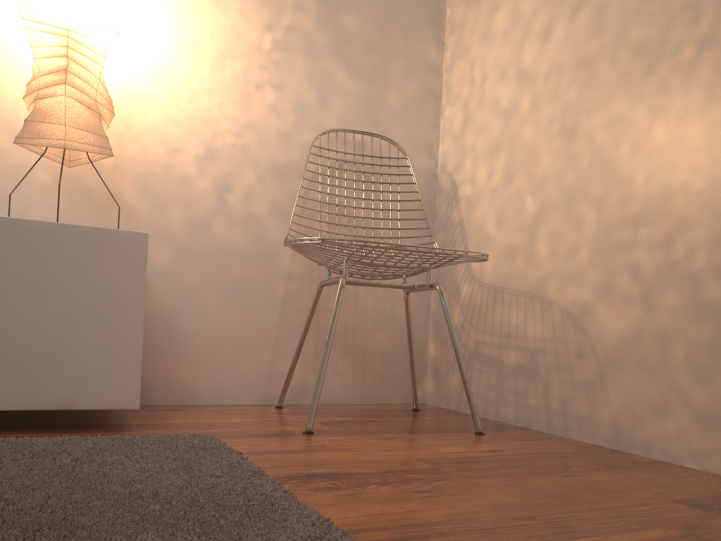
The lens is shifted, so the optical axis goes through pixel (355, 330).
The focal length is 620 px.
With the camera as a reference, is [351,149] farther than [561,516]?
Yes

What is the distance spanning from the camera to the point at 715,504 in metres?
1.01

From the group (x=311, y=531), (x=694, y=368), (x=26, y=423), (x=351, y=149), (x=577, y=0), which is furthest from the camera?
(x=351, y=149)

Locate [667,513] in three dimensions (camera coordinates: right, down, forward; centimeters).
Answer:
(47, 28, 94)

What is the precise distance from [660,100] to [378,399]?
1.22 m

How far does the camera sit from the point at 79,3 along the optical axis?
1462mm

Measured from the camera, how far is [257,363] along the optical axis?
6.41 ft

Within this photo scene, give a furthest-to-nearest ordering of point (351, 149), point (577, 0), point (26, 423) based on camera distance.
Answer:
point (351, 149)
point (577, 0)
point (26, 423)

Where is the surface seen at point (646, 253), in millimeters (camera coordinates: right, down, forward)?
(668, -177, 1427)

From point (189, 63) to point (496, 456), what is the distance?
142cm

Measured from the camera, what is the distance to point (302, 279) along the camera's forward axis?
6.60ft

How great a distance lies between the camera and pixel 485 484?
3.47ft

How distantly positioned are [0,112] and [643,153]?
1621mm

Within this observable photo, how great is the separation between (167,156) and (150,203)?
15 centimetres

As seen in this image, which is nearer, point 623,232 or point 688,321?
point 688,321

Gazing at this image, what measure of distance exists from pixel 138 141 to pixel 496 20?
1.17 meters

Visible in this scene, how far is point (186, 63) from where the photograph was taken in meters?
1.84

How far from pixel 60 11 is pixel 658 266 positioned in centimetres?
150

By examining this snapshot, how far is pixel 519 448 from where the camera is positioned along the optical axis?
4.68 feet

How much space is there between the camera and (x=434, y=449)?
1362mm

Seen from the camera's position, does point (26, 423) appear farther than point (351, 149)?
No

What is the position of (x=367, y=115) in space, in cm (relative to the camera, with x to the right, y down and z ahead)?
(4, -73, 210)

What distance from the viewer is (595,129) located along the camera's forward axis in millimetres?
1581
